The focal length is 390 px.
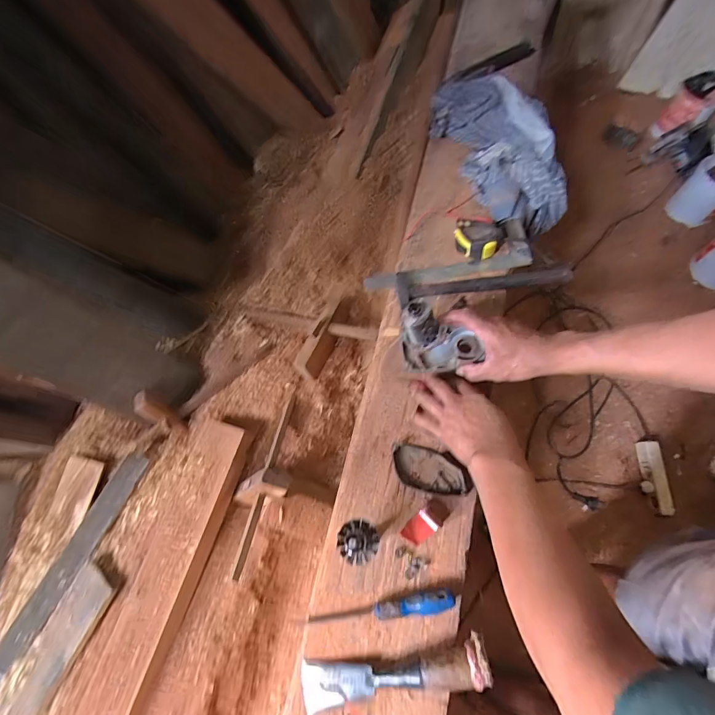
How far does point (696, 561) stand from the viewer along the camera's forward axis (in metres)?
0.566

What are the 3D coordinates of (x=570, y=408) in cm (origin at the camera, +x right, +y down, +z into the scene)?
(68.9, 16.7, 127.1)

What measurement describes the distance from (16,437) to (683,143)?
235.5 centimetres

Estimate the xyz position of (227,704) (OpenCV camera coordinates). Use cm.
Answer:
(-21.6, 57.8, 65.3)

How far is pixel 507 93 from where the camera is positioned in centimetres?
77.4

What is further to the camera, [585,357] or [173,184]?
[173,184]

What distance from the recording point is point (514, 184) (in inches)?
28.20

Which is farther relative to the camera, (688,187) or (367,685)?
(688,187)

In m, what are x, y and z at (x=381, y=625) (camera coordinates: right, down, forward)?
(0.032, 0.362, 0.529)

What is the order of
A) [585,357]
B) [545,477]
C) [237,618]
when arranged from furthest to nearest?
1. [545,477]
2. [237,618]
3. [585,357]

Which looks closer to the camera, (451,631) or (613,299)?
(451,631)

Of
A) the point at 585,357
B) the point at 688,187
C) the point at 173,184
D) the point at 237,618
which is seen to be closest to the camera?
the point at 585,357

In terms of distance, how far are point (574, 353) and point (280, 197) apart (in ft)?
2.901

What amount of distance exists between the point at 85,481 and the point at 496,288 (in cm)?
89.0

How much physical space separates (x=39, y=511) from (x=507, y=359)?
930 millimetres

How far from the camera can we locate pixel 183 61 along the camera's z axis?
3.147ft

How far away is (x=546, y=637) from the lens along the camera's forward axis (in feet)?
0.927

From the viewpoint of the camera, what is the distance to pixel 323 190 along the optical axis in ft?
3.541

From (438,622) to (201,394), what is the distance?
0.620 m

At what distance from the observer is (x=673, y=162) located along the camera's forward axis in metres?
1.581

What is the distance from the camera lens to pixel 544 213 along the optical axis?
2.462ft

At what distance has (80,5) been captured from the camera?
858 millimetres

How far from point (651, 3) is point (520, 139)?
5.311 feet
